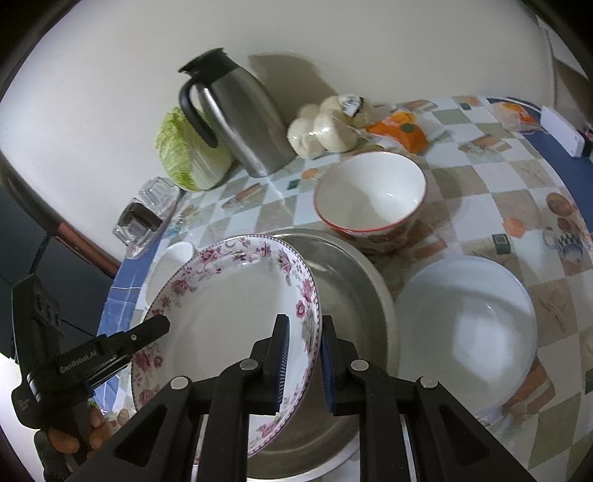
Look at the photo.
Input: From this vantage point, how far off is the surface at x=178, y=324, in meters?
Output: 0.196 m
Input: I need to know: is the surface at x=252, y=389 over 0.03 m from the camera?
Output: yep
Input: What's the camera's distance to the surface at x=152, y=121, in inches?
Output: 17.4 in
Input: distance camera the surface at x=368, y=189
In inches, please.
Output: 10.3 in
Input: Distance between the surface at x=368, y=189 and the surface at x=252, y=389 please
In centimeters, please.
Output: 25.3 cm
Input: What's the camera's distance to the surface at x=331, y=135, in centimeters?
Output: 31.7 cm
